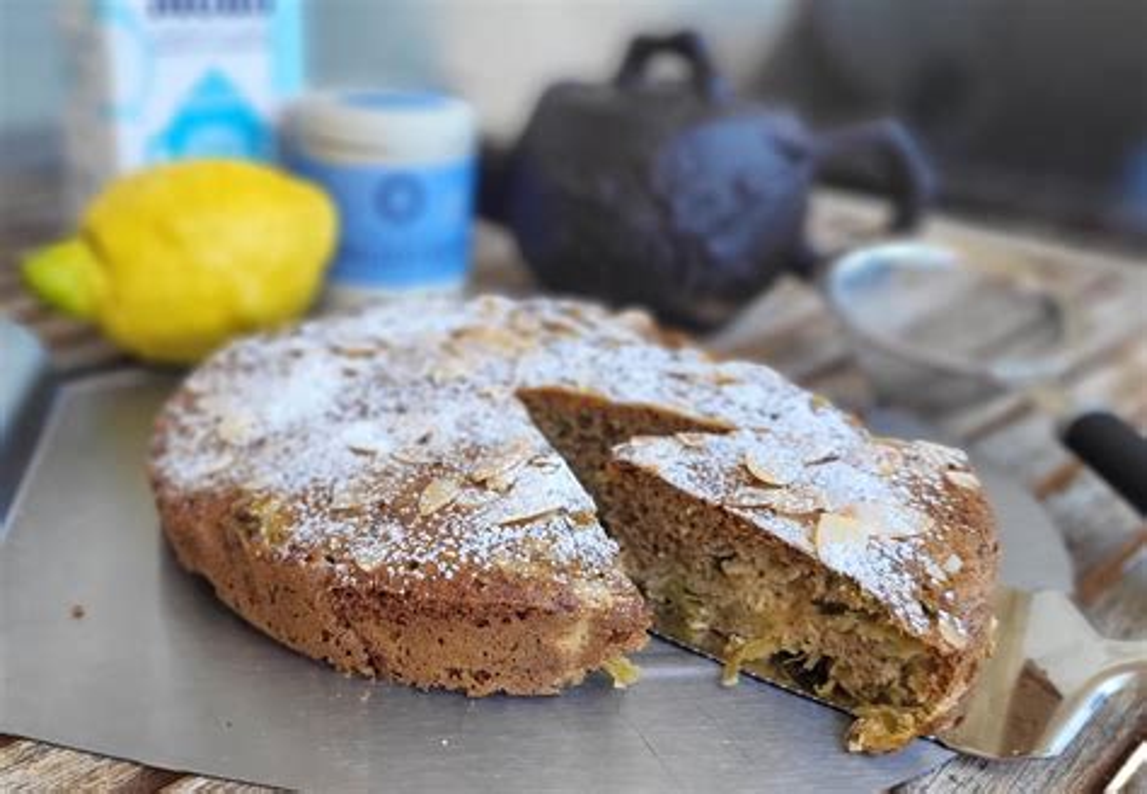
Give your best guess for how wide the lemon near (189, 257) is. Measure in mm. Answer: 69 mm
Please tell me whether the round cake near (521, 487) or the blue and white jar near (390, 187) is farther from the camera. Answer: the blue and white jar
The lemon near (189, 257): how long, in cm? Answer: 11.2 cm
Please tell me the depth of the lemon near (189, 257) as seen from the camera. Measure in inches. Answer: 25.7 in
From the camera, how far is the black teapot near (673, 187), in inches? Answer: 27.4 in
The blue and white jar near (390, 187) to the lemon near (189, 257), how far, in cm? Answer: 9.8 cm
